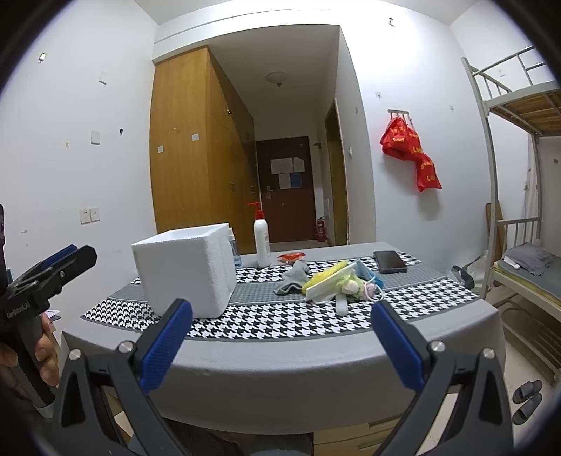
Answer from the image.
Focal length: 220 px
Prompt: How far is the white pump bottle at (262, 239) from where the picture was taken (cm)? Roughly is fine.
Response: Somewhere near 65 centimeters.

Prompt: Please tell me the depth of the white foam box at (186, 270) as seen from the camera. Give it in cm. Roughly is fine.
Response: The depth is 37 centimeters.

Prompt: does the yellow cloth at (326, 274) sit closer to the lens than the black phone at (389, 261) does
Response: yes

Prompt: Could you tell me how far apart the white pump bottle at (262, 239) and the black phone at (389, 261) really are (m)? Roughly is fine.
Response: Straight line: 0.38 meters.

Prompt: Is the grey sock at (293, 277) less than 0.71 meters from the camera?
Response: yes

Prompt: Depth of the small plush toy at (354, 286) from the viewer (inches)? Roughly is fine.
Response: Estimated at 15 inches.

